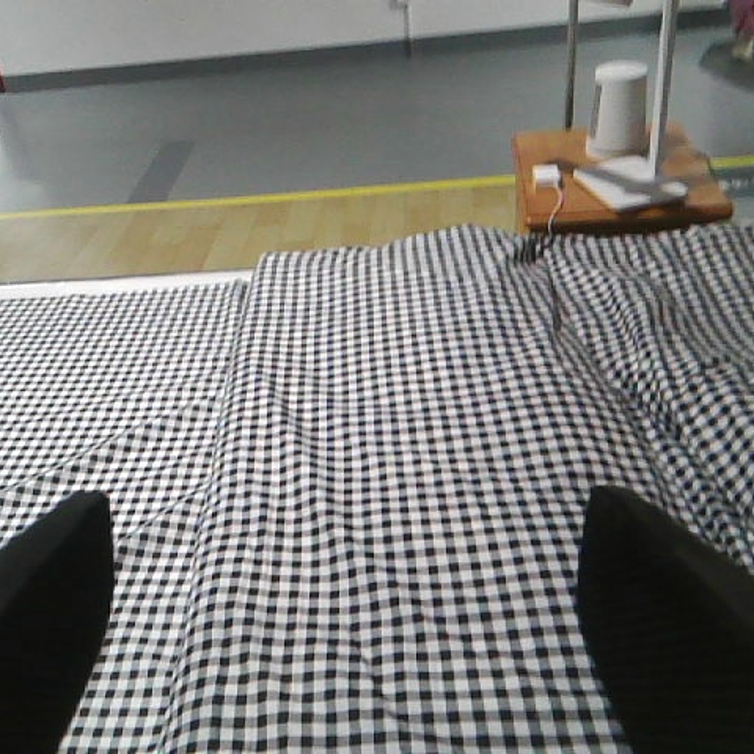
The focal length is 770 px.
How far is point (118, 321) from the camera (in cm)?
144.4
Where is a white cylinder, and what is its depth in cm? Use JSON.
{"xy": [619, 101], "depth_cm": 171.3}
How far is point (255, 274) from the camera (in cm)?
138.0
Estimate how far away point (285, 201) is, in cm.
308.6
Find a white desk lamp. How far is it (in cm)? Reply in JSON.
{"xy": [629, 181], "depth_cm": 164.6}
